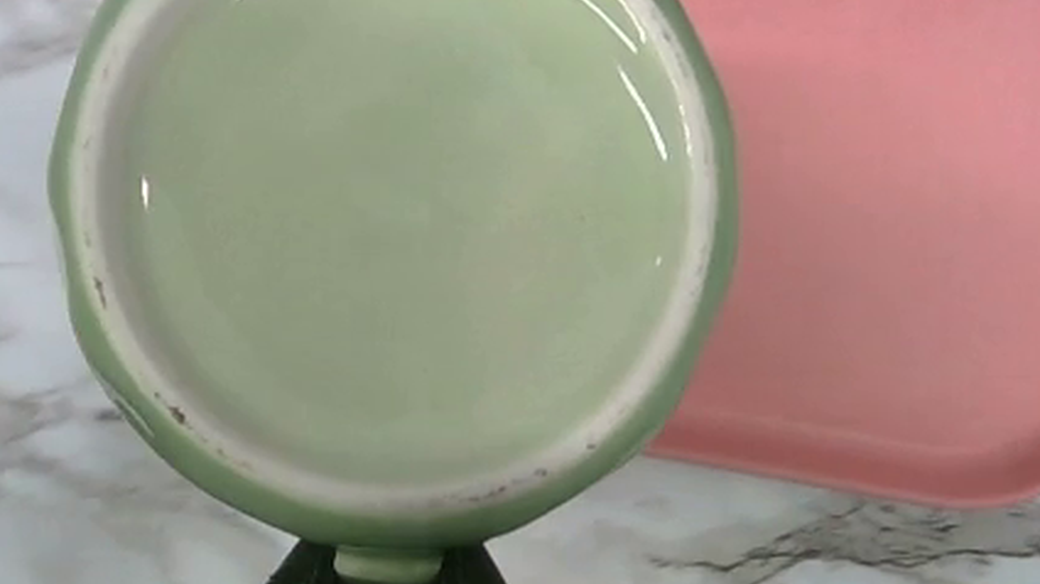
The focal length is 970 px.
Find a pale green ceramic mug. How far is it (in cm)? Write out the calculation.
Pixel: (393, 168)
Edge pixels: (94, 30), (640, 447)
Span in pixels = sqrt((640 - 94)^2 + (447 - 30)^2) = 687 px
Physical span ≈ 7.3 cm
Distance from the camera = focal length * physical span / span in pixels = 970 * 7.3 / 687 = 10.3 cm
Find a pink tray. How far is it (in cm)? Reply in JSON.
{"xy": [965, 62], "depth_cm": 18.8}
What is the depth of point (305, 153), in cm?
10.0
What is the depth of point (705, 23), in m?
0.198
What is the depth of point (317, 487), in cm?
10.4
